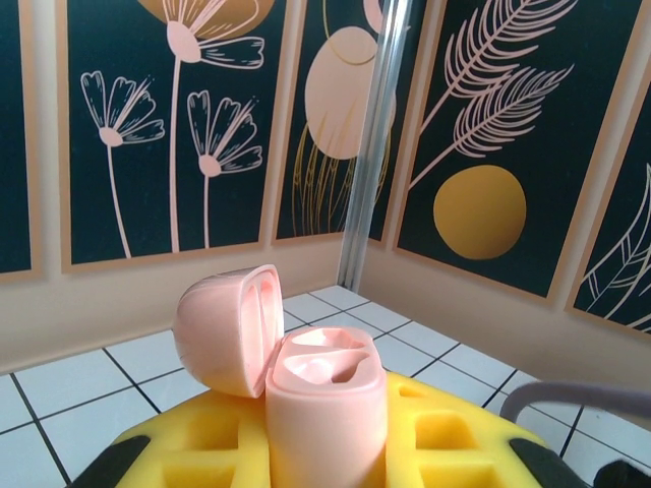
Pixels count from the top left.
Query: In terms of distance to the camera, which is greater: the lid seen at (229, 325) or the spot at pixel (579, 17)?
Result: spot at pixel (579, 17)
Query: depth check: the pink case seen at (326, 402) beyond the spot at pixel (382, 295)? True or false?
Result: false
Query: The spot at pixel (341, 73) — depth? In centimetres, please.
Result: 77.2
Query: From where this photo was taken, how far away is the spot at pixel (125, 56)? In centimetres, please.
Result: 48.9
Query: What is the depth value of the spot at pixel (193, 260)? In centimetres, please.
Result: 64.7
